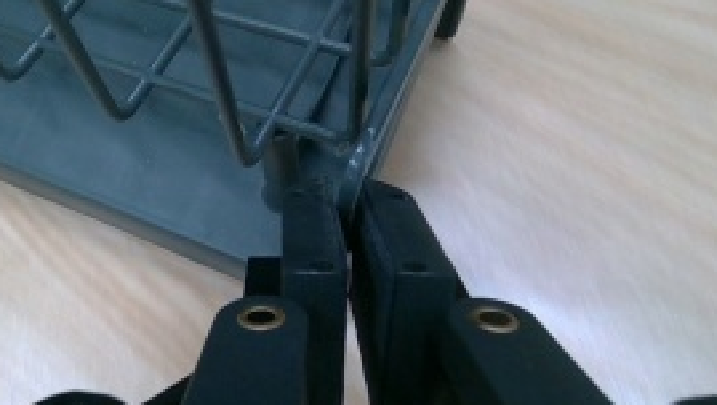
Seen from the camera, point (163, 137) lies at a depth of 142 millimeters.
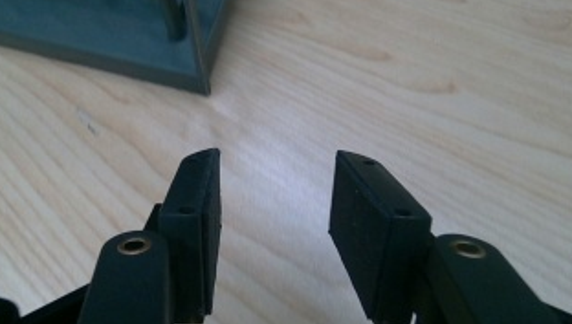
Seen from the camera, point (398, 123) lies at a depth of 181 millimeters.
